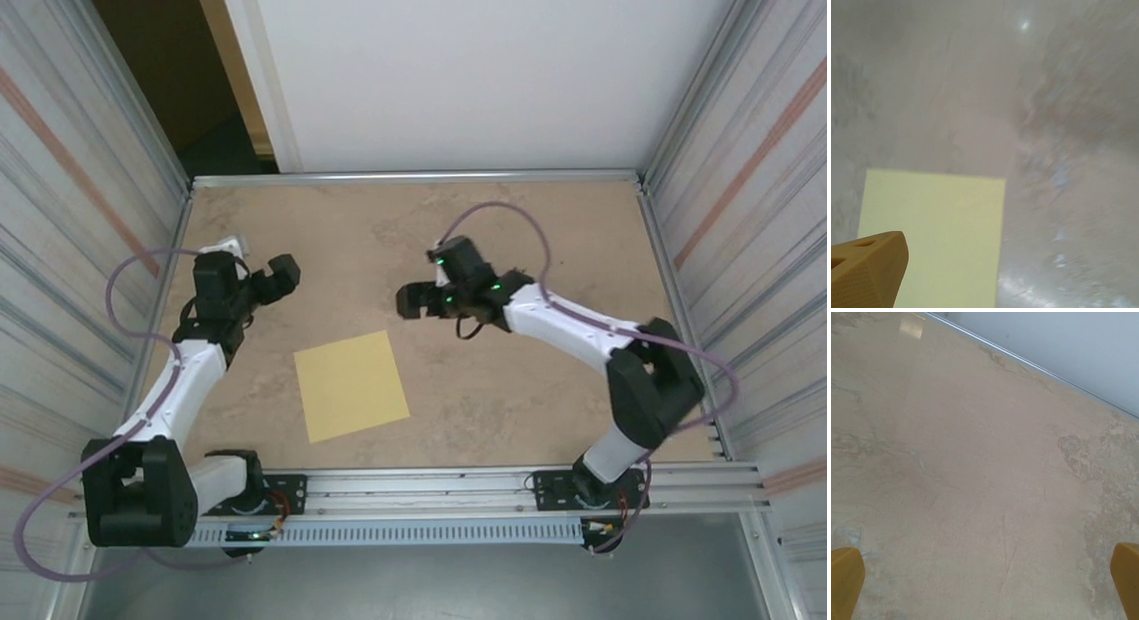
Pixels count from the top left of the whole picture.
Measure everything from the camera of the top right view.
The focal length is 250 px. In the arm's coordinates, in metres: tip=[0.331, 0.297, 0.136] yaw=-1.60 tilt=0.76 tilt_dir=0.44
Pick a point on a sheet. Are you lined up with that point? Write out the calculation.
Sheet: pixel (934, 237)
Where the gripper would land, going straight down: (1084, 221)
Error right in the picture ≈ -0.154 m
Error up in the picture ≈ -0.021 m
Picture right, in the arm's axes = (cos(yaw), sin(yaw)) = (cos(-1.60), sin(-1.60)) = (-0.029, -1.000)
Picture up, in the arm's axes = (-sin(yaw), cos(yaw)) = (1.000, -0.029)
Move = error right × picture right + error up × picture up = -0.154 × (-0.029, -1.000) + (-0.021) × (1.000, -0.029) = (-0.017, 0.155) m
New position = tip + move = (0.331, 0.297) + (-0.017, 0.155) = (0.314, 0.452) m
Length of the move = √((-0.017)² + 0.155²) = 0.156 m
Lined up (within 0.02 m)? 0.156 ≥ 0.02, so no
